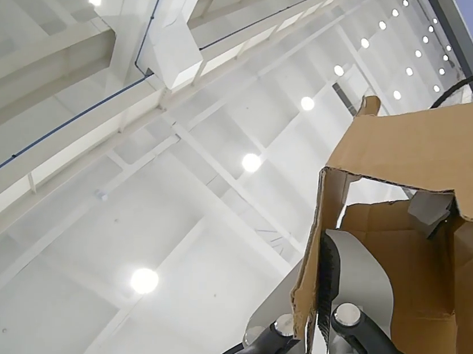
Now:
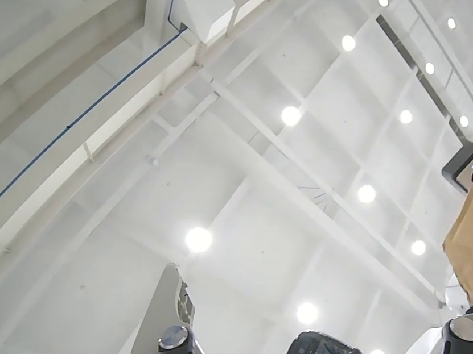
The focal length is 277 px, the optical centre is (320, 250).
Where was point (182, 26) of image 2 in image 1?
[149, 71]
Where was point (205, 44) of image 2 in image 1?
[170, 90]
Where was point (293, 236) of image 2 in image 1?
[248, 278]
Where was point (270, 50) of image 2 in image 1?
[235, 101]
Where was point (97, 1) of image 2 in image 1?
[63, 39]
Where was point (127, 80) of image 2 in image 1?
[85, 116]
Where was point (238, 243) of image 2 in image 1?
[188, 285]
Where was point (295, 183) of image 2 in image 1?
[252, 225]
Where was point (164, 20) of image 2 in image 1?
[131, 64]
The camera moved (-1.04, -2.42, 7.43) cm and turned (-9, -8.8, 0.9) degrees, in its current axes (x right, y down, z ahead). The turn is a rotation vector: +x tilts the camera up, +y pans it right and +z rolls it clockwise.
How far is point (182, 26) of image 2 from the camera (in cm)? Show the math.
In image 1: (149, 71)
Lens distortion: too large to triangulate
Estimated depth ≈ 392.2 cm
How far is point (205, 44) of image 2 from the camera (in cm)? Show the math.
In image 1: (170, 90)
Lens distortion: too large to triangulate
Estimated depth ≈ 377.3 cm
